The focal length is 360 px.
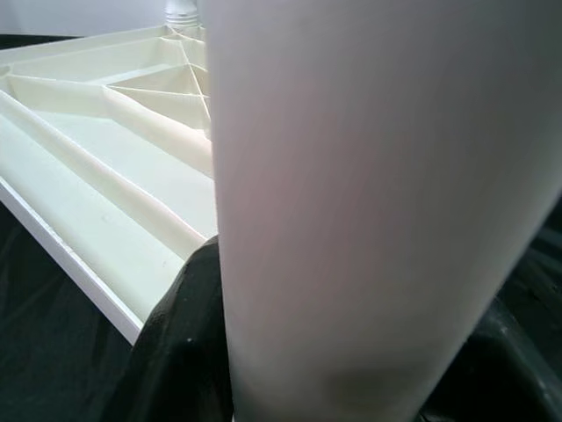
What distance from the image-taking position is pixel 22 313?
7.31 inches

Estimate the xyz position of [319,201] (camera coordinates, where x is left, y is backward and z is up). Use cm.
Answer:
(-0.6, -5.2, 0.1)

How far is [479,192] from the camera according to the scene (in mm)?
49

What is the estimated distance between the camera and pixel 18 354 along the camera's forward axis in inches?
6.75

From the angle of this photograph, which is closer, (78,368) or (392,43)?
(392,43)

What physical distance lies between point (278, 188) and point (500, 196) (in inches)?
1.22

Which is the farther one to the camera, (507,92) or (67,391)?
(67,391)

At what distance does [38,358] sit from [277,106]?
19.0 centimetres

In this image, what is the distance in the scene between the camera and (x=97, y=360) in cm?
17.2

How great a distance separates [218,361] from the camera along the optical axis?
5.6 cm

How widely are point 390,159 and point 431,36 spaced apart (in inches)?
0.60

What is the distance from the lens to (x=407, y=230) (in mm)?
52

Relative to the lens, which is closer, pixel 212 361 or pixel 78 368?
pixel 212 361

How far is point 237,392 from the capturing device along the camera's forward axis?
0.061 metres

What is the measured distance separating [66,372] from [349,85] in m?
0.190

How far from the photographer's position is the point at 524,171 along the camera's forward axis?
0.157 ft

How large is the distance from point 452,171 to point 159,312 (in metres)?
0.050

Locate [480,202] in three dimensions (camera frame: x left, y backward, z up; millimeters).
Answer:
(-28, -49, 1)

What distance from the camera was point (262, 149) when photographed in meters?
0.053

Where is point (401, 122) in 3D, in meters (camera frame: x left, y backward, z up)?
(-0.015, -0.045, 0.011)
